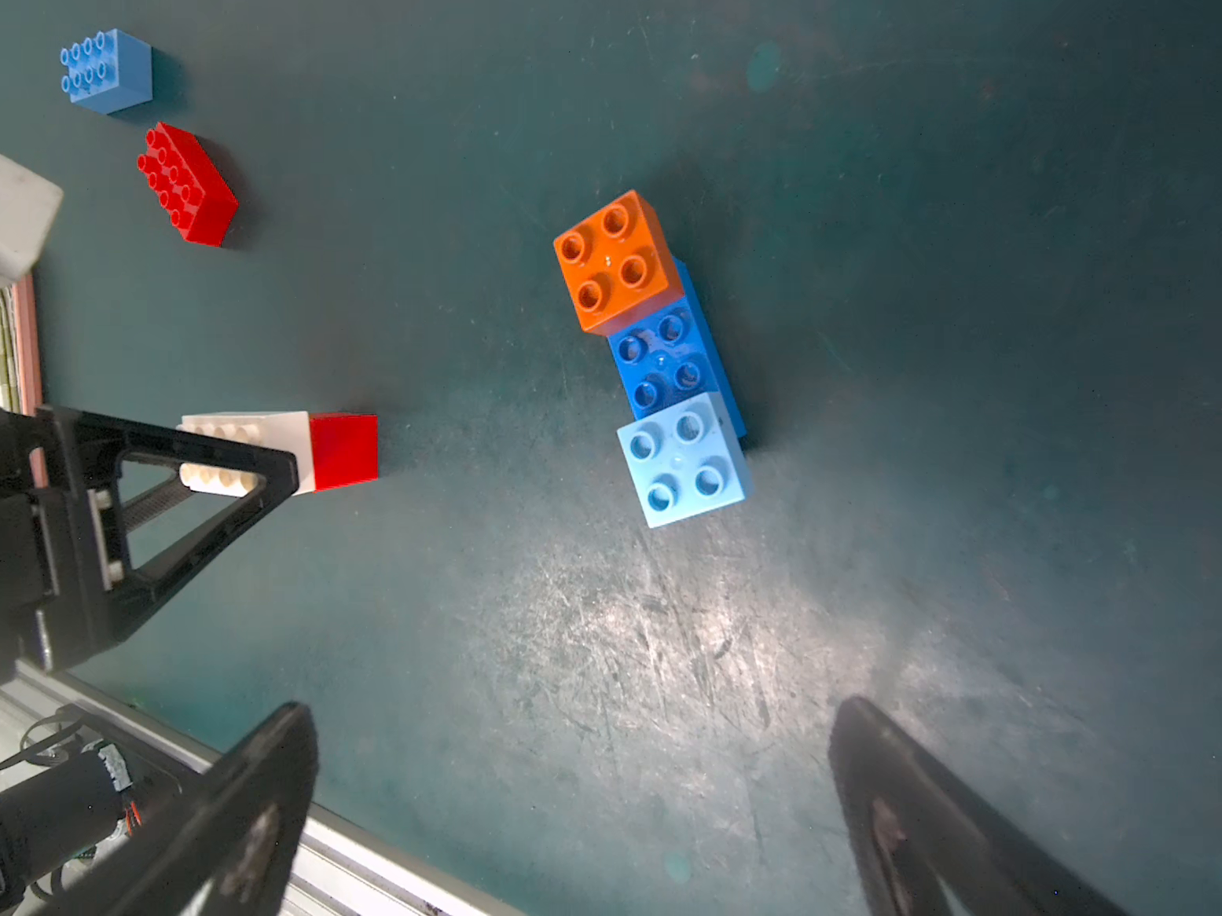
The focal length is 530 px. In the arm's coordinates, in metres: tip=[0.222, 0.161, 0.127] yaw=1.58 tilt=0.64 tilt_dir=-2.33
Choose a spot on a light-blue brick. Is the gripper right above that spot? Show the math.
Light-blue brick: at (682, 460)
Going straight down, the gripper lands at: (706, 571)
Error right in the image ≈ 0.000 m
Error up in the image ≈ 0.042 m
Image right, in the arm's axes = (cos(yaw), sin(yaw)) = (cos(1.58), sin(1.58)) = (-0.009, 1.000)
Image up, in the arm's axes = (-sin(yaw), cos(yaw)) = (-1.000, -0.009)
Move = error right × image right + error up × image up = 0.000 × (-0.009, 1.000) + 0.042 × (-1.000, -0.009) = (-0.042, 0.000) m
Target = tip + move = (0.222, 0.161) + (-0.042, 0.000) = (0.180, 0.161) m
Length of the move = √((-0.042)² + 0.000²) = 0.042 m
Lined up (within 0.02 m)? 0.042 ≥ 0.02, so no
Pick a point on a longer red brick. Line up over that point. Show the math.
Longer red brick: at (187, 184)
Going straight down, the gripper lands at: (706, 571)
Error right in the image ≈ -0.297 m
Error up in the image ≈ 0.180 m
Image right, in the arm's axes = (cos(yaw), sin(yaw)) = (cos(1.58), sin(1.58)) = (-0.009, 1.000)
Image up, in the arm's axes = (-sin(yaw), cos(yaw)) = (-1.000, -0.009)
Move = error right × image right + error up × image up = -0.297 × (-0.009, 1.000) + 0.180 × (-1.000, -0.009) = (-0.177, -0.299) m
Target = tip + move = (0.222, 0.161) + (-0.177, -0.299) = (0.045, -0.138) m
Length of the move = √((-0.177)² + (-0.299)²) = 0.347 m
Already lined up (within 0.02 m)? 0.347 ≥ 0.02, so no
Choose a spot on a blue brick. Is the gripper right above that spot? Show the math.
Blue brick: at (663, 355)
Going straight down, the gripper lands at: (706, 571)
Error right in the image ≈ -0.011 m
Error up in the image ≈ 0.075 m
Image right, in the arm's axes = (cos(yaw), sin(yaw)) = (cos(1.58), sin(1.58)) = (-0.009, 1.000)
Image up, in the arm's axes = (-sin(yaw), cos(yaw)) = (-1.000, -0.009)
Move = error right × image right + error up × image up = -0.011 × (-0.009, 1.000) + 0.075 × (-1.000, -0.009) = (-0.075, -0.012) m
Target = tip + move = (0.222, 0.161) + (-0.075, -0.012) = (0.147, 0.149) m
Length of the move = √((-0.075)² + (-0.012)²) = 0.076 m
Lined up (within 0.02 m)? 0.076 ≥ 0.02, so no
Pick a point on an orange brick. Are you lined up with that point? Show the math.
Orange brick: at (612, 260)
Going straight down, the gripper lands at: (706, 571)
Error right in the image ≈ -0.022 m
Error up in the image ≈ 0.102 m
Image right, in the arm's axes = (cos(yaw), sin(yaw)) = (cos(1.58), sin(1.58)) = (-0.009, 1.000)
Image up, in the arm's axes = (-sin(yaw), cos(yaw)) = (-1.000, -0.009)
Move = error right × image right + error up × image up = -0.022 × (-0.009, 1.000) + 0.102 × (-1.000, -0.009) = (-0.102, -0.023) m
Target = tip + move = (0.222, 0.161) + (-0.102, -0.023) = (0.120, 0.138) m
Length of the move = √((-0.102)² + (-0.023)²) = 0.105 m
Lined up (within 0.02 m)? 0.105 ≥ 0.02, so no
